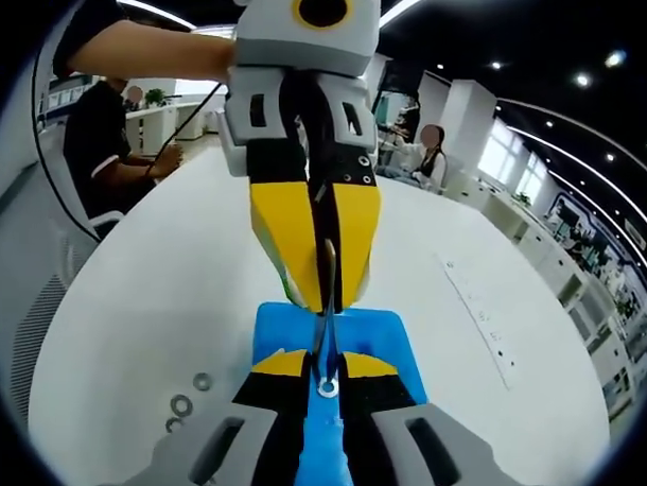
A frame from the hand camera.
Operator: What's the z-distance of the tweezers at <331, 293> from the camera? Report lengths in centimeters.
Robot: 8.0
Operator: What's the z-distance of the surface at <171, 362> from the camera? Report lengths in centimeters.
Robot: 14.1
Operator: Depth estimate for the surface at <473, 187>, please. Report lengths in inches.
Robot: 103.8
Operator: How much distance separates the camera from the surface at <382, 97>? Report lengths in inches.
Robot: 61.4
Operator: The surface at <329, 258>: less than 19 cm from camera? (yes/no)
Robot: yes
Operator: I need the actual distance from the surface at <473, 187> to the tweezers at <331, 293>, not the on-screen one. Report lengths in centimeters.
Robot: 344.0
